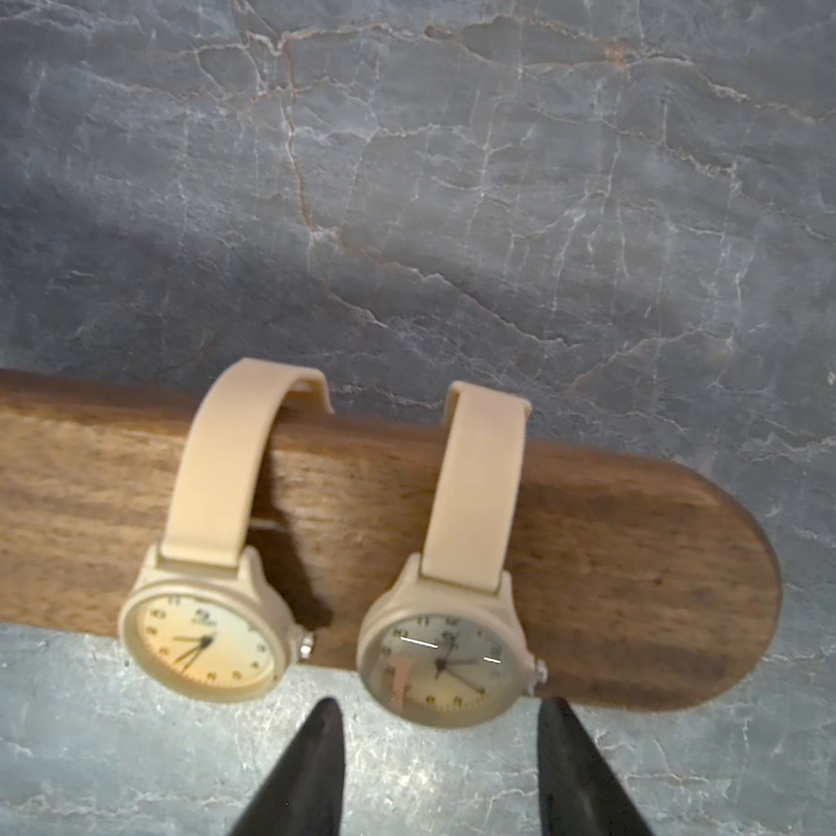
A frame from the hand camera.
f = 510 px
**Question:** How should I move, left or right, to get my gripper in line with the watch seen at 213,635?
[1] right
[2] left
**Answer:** [2] left

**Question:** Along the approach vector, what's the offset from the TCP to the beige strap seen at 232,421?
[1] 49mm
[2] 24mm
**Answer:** [2] 24mm

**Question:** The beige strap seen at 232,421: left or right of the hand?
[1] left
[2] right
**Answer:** [1] left

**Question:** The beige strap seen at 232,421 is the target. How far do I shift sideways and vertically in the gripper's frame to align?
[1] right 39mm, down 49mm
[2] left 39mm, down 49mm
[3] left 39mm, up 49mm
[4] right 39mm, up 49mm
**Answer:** [3] left 39mm, up 49mm

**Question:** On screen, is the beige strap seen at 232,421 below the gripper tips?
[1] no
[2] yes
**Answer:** [1] no

